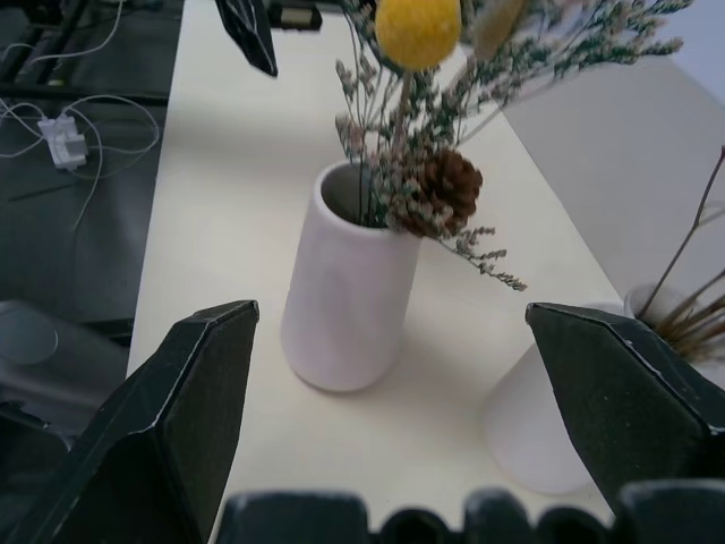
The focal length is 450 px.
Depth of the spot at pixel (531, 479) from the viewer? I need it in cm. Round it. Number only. 26
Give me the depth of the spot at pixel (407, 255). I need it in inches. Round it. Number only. 8
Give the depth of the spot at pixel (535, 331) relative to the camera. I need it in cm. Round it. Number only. 10
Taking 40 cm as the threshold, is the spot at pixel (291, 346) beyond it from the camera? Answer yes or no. no
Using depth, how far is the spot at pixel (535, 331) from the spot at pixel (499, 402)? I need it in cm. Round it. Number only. 19
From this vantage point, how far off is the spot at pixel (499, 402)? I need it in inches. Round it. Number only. 11
